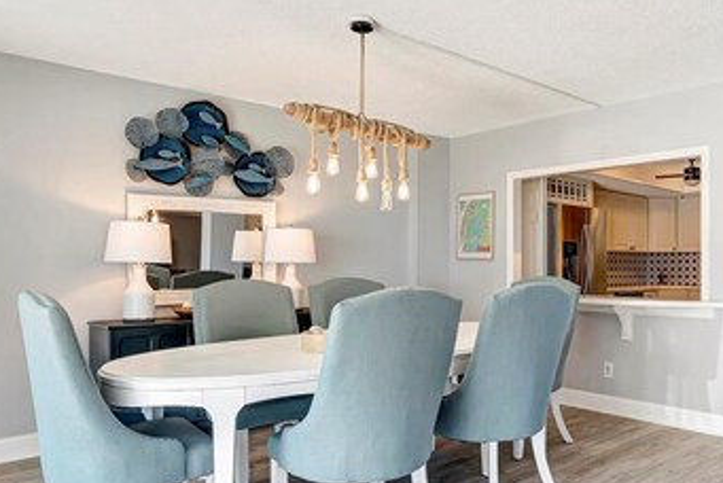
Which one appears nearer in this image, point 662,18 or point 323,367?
point 323,367

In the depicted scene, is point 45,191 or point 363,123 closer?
point 363,123

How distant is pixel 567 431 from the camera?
379cm

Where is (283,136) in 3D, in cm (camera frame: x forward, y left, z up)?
(476, 54, 78)

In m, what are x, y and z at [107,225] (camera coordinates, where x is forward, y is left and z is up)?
(4.11, 1.53, 0.09)

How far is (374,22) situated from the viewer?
301cm

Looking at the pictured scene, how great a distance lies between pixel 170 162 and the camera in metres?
4.27

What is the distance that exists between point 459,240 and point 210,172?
88.6 inches

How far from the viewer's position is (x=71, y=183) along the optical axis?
4019mm

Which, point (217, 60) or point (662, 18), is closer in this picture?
point (662, 18)

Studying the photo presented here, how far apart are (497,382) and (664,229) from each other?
581 centimetres

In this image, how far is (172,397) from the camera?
7.16 feet

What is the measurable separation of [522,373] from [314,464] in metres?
0.96

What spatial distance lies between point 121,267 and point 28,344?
2.02 metres

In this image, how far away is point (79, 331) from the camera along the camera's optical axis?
13.1 feet

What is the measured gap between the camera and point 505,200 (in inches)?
201

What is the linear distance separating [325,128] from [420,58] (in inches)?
37.2

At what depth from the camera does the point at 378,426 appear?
2090mm

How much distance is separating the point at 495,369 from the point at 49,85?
10.3 ft

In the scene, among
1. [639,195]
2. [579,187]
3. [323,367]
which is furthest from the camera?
[639,195]

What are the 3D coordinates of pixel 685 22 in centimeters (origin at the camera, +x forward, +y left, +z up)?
(278, -158, 107)

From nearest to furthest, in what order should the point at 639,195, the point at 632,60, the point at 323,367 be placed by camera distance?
the point at 323,367 → the point at 632,60 → the point at 639,195

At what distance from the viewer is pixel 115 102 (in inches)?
164
